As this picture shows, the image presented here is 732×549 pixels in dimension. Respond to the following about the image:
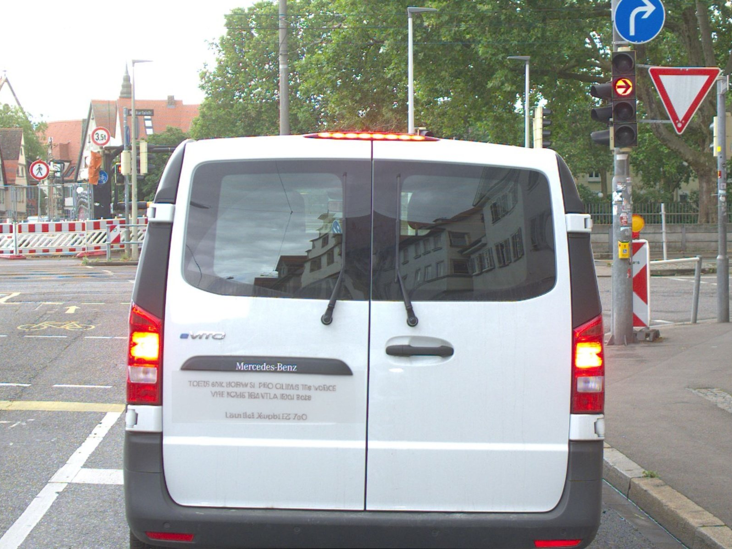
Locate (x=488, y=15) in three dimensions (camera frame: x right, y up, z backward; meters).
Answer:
(3.30, 6.92, -42.20)

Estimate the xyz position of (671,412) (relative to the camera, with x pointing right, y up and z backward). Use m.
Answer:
(2.34, -1.05, -12.02)

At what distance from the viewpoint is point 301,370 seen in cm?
566

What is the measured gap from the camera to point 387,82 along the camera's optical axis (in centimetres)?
4840

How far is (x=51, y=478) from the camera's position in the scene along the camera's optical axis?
9.28 metres

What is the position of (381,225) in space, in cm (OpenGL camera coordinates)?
(6, 18, -573)

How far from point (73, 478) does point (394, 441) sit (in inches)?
162

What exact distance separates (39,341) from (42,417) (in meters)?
6.14

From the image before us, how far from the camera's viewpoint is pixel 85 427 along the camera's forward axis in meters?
11.4

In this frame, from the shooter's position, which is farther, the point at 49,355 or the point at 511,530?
the point at 49,355

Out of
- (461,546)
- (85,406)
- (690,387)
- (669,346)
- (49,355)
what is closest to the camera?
(461,546)

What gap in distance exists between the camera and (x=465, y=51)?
147ft

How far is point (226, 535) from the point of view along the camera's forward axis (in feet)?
18.2

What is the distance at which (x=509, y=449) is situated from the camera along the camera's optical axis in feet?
18.8

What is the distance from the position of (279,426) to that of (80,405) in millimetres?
7221

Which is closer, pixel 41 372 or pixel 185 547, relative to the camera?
pixel 185 547

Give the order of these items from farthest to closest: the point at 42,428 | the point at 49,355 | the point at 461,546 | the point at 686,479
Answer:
the point at 49,355
the point at 42,428
the point at 686,479
the point at 461,546

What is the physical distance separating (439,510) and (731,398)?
320 inches

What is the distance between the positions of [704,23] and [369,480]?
44.6 meters

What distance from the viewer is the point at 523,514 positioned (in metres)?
5.71

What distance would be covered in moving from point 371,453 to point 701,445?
529 cm

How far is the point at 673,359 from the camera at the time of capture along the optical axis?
16395mm
